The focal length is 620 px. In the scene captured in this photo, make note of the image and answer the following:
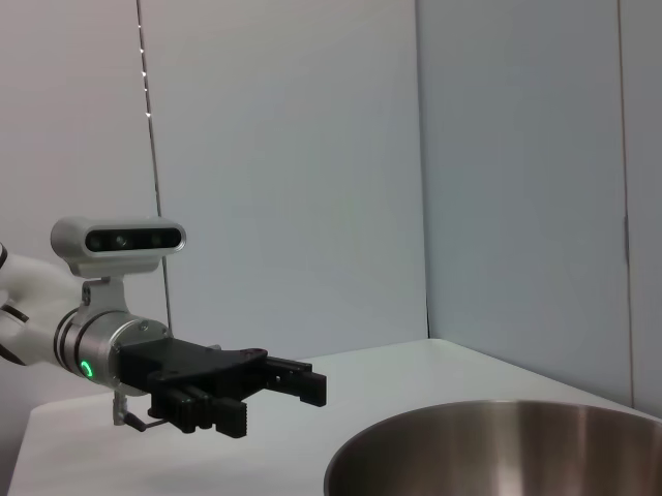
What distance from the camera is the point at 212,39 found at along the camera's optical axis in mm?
870

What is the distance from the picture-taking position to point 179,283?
2.920ft

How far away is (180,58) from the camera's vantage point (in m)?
0.857

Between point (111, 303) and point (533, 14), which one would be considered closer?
point (111, 303)

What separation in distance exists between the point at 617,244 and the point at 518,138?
7.71 inches

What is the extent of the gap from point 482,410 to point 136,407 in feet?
1.596

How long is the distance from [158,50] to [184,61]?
1.40 inches

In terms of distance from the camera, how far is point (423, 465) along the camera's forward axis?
0.435 m

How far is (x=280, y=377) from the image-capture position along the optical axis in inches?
18.60

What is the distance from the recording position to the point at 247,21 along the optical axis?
2.905 feet

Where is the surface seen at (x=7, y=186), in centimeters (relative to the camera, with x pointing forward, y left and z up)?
(79.6, 41.6, 7.9)

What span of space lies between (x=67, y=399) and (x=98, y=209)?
254 millimetres

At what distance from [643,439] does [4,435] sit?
740 millimetres

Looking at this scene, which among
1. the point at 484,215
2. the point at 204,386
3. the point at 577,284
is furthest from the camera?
the point at 484,215

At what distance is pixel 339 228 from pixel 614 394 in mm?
451

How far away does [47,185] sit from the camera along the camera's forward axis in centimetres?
81.3

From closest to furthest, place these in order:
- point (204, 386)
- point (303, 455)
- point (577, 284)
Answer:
point (204, 386), point (303, 455), point (577, 284)

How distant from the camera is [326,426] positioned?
675mm

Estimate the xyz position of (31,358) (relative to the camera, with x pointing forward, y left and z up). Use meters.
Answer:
(0.511, 0.248, -0.088)

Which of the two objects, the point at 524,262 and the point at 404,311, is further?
the point at 404,311

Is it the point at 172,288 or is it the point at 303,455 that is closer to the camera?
the point at 303,455

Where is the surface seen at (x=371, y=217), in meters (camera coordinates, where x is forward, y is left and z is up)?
(0.992, -0.054, 0.051)

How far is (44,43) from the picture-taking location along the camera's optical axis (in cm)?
79.6
